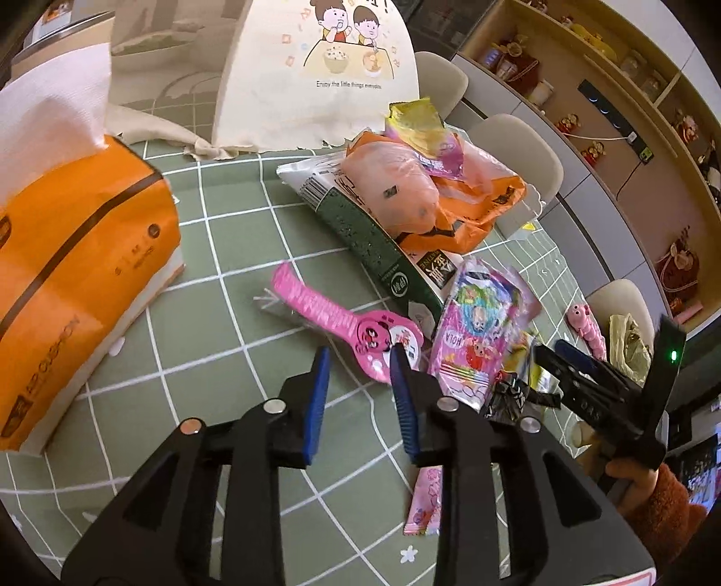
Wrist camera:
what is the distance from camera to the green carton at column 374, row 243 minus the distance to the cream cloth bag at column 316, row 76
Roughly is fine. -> approx. -4 cm
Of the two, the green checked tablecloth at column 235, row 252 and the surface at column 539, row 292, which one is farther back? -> the surface at column 539, row 292
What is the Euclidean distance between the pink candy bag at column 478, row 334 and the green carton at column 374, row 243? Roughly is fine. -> approx. 10 cm
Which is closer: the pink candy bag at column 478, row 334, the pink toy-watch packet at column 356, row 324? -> the pink toy-watch packet
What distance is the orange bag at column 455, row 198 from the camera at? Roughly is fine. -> approx. 18 cm
